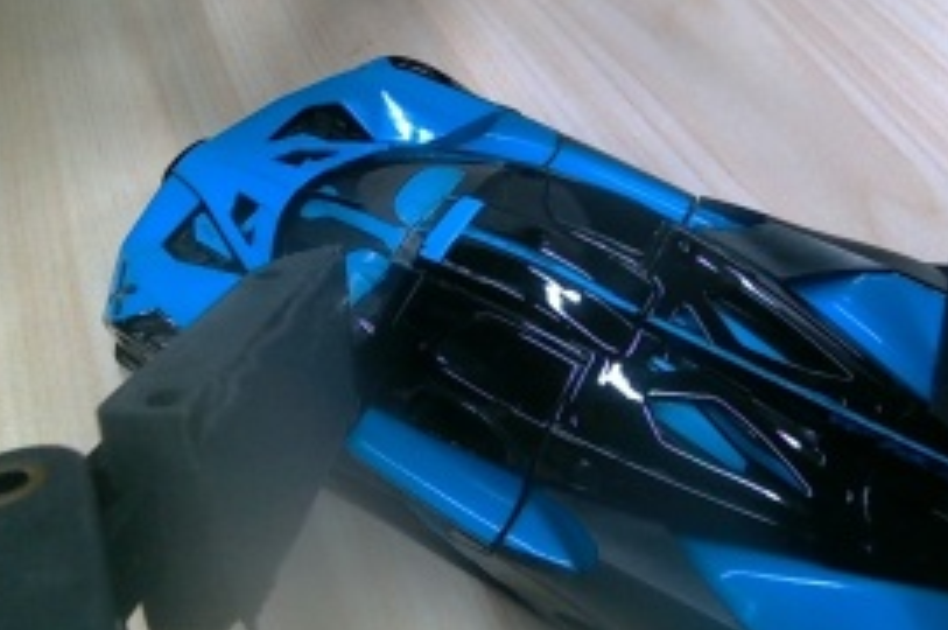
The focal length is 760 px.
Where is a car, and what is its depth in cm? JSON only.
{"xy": [645, 428], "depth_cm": 9.2}
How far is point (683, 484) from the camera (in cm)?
9.1
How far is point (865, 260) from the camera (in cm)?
11.1
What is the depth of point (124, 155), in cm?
16.0
